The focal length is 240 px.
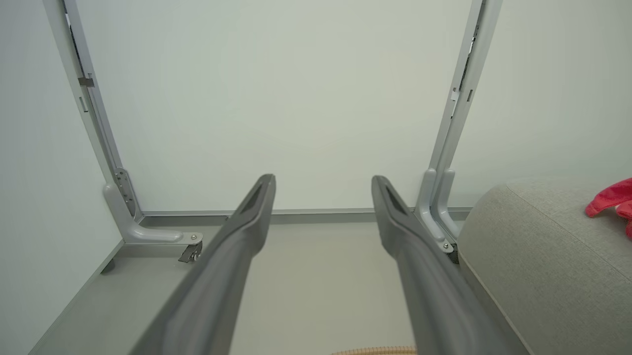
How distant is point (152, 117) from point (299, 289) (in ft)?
2.019

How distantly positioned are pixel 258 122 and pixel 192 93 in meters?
0.185

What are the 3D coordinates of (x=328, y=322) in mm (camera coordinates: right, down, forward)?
(26, 373, 573)

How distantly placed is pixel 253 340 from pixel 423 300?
613 mm

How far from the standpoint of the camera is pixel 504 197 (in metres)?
0.538

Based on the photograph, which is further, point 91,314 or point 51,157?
point 91,314

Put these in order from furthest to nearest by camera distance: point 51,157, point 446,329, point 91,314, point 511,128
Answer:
1. point 511,128
2. point 91,314
3. point 51,157
4. point 446,329

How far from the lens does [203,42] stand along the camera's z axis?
578 millimetres

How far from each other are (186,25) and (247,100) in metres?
0.216

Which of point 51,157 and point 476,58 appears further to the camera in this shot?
point 476,58

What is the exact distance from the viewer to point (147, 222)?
80.0 centimetres

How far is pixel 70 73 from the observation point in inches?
18.94

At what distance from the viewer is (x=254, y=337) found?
53.8 cm

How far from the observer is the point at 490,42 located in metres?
0.644

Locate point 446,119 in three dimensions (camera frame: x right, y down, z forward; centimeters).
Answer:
(39.7, -15.0, 74.0)

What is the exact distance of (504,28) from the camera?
0.634 metres

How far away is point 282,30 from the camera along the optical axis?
0.586m

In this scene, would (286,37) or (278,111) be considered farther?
(278,111)

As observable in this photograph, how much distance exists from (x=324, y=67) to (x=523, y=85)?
23.89 inches

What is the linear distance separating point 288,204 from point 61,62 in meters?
0.648

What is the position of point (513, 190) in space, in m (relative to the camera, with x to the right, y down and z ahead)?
(0.443, 0.051, 0.537)

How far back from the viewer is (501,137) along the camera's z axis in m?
0.783

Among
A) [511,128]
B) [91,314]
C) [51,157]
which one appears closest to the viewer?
[51,157]
